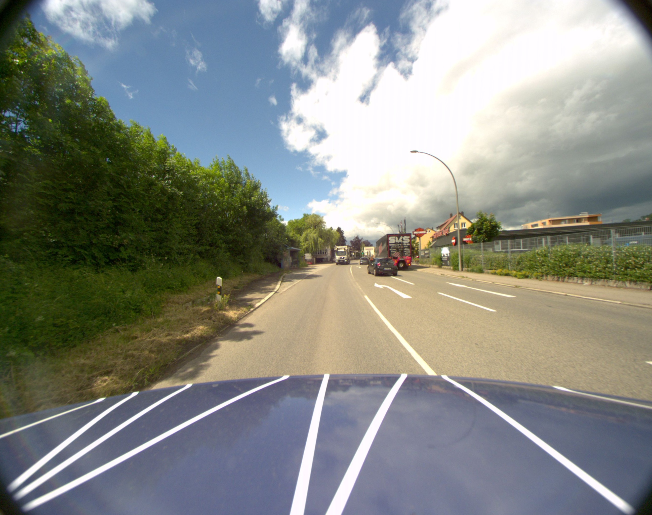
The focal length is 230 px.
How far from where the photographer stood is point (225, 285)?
11.9 meters

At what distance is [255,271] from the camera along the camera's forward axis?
20.9 metres

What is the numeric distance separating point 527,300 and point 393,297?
4451 mm

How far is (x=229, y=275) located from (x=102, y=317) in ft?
29.1

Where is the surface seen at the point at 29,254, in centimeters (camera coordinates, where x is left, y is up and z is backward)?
(667, 13, -513)

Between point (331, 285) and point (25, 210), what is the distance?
438 inches

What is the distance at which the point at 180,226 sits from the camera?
1010cm

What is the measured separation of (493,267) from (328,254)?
6443 centimetres

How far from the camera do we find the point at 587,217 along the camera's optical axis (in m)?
66.7

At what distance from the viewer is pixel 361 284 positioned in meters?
13.4

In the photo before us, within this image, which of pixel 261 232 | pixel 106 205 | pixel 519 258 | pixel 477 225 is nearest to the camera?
pixel 106 205

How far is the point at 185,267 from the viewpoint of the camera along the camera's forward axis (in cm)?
1002

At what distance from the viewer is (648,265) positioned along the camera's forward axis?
7619 millimetres

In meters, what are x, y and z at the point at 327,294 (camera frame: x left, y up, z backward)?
(-0.02, -1.53, -10.11)

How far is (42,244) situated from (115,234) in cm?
192

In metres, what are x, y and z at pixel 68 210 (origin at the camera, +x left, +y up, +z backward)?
(6.64, 1.28, -5.88)

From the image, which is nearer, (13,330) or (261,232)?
(13,330)

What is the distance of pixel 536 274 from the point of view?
1170cm

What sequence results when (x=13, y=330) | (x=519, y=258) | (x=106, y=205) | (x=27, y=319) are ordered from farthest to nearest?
(x=519, y=258)
(x=106, y=205)
(x=27, y=319)
(x=13, y=330)

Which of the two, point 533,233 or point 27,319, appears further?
point 533,233

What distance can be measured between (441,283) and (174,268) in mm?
13480

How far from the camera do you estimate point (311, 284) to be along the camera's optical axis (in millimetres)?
14298

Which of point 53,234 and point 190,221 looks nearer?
point 53,234
